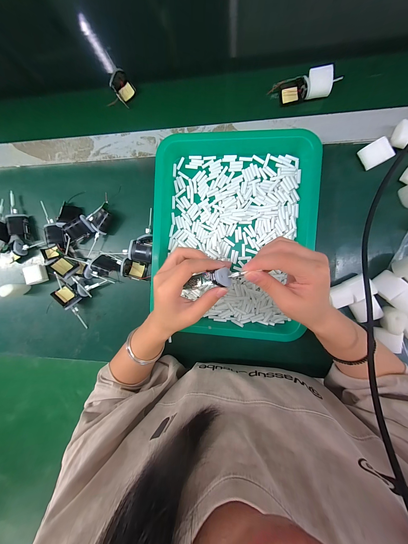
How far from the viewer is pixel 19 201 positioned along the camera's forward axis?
375mm

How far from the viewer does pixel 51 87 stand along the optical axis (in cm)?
67.7

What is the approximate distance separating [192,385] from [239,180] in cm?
32.9

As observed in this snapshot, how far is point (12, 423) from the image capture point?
1.217 m

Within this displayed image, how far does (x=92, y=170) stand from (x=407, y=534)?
1.863 feet

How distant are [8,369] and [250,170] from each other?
6.212 feet

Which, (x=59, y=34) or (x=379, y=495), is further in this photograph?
(x=59, y=34)

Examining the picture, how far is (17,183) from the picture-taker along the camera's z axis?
377 millimetres

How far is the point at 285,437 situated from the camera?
0.612ft

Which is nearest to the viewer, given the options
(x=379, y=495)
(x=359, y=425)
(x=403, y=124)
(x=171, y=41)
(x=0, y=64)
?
(x=379, y=495)

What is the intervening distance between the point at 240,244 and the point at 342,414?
266 millimetres

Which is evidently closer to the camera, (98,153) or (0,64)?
(98,153)

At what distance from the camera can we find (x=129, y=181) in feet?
1.122

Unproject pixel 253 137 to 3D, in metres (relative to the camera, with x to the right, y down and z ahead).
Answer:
(0.082, -0.226, 0.306)

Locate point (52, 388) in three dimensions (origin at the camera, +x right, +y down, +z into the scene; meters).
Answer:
(-1.020, 0.784, 1.226)

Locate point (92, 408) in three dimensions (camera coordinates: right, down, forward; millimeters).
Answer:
(-155, 191, 255)

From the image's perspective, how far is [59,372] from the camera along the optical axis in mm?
1228

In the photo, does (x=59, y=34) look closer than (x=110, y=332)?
No

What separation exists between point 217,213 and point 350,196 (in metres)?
0.219

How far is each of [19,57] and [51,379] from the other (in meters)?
1.596

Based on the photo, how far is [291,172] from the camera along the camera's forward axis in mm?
302

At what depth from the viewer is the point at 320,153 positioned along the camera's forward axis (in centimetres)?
27.4

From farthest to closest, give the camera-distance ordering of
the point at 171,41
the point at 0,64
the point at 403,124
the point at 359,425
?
the point at 171,41
the point at 0,64
the point at 403,124
the point at 359,425
